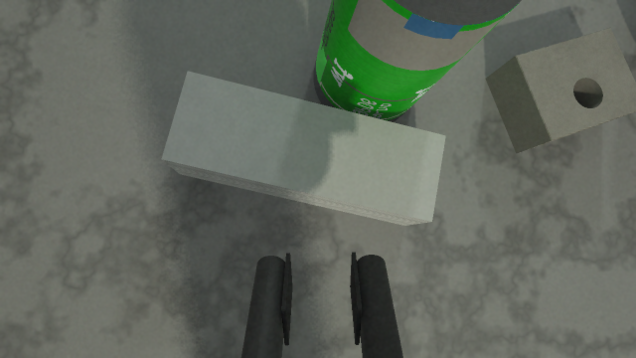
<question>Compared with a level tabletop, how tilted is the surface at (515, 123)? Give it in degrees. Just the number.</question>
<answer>90</answer>
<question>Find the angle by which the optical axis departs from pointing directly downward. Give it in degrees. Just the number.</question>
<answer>12</answer>
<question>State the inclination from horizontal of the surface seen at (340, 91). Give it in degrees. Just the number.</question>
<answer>90</answer>
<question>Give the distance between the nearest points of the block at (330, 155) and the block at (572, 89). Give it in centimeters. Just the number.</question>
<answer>6.5</answer>
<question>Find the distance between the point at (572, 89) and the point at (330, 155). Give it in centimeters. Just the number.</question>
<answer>15.5</answer>
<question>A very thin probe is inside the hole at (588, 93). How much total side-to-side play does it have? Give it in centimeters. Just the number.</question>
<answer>1.9</answer>
